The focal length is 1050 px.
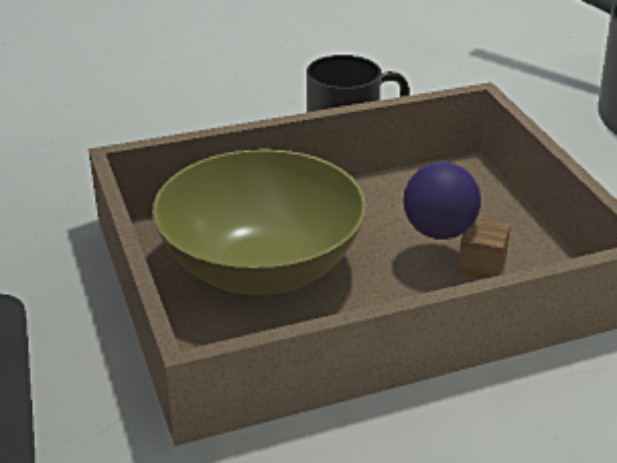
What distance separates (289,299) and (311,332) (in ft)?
0.48

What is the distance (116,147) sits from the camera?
3.078ft

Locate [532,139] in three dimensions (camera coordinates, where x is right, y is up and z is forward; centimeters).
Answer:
(20.8, 8.6, 95.9)

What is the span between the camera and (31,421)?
0.76 m

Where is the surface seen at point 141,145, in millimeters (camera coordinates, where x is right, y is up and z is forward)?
(-148, 77, 941)

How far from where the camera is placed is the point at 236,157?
94.7 centimetres

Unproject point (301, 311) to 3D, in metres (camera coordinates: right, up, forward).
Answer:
(-0.005, -0.066, 0.863)

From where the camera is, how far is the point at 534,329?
0.81m

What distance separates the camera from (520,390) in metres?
0.79

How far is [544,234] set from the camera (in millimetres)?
950

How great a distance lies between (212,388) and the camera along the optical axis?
28.71 inches

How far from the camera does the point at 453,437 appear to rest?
0.75 meters

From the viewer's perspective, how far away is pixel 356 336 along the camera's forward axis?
2.455 ft
